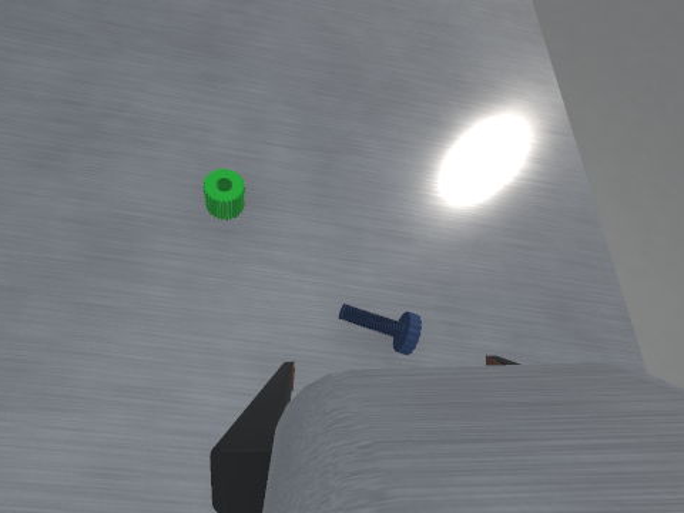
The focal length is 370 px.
distance, fingertips to the gear = 4 inches
finger alignment to the point at [90, 39] = left 7 inches; up 7 inches
finger-to-point at [302, 197] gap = 4 inches
the point at [496, 213] sideways distance from gripper = right 3 inches
the point at [90, 39] depth along approach from the jaw tips = 3 inches
Wrist camera up/down from the gripper's centerline toward the point at [496, 213] = up
